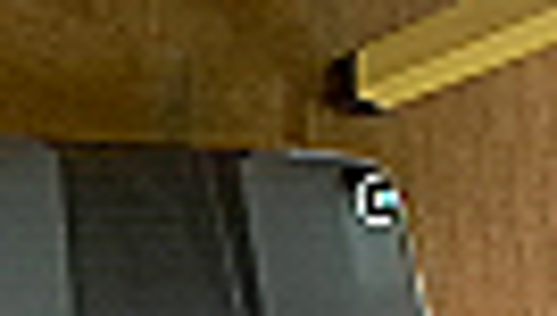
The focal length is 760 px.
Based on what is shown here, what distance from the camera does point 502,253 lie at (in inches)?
55.72

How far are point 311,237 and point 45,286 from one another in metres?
0.282

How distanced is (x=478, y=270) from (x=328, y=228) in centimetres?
65.3

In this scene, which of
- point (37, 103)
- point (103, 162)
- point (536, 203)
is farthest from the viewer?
point (536, 203)

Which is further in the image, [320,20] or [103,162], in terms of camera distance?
[320,20]

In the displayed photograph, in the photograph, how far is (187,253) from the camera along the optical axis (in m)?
0.726

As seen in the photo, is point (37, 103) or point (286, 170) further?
point (37, 103)

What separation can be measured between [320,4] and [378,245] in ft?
1.809

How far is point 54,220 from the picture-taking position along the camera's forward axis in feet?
2.043

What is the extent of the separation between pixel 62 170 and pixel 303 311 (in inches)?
10.74

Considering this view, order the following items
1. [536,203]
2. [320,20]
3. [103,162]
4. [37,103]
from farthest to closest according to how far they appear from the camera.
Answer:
1. [536,203]
2. [320,20]
3. [37,103]
4. [103,162]

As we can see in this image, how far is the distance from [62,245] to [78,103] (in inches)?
14.81

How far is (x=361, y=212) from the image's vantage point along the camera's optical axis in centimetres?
83.2

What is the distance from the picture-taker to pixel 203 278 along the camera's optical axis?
28.61 inches

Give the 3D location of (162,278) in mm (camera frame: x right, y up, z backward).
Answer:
(-107, -110, -702)

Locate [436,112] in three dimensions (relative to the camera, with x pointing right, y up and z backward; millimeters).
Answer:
(290, 85, -1385)

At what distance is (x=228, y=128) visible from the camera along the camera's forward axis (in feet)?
3.594

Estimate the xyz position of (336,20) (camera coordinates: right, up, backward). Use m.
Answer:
(0.099, 0.234, -1.274)

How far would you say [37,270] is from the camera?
0.606 meters

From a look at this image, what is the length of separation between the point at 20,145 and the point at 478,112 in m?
1.027

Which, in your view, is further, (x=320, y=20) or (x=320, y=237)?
(x=320, y=20)

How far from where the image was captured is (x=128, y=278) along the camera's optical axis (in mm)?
684

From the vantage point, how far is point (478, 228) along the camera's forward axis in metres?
1.387
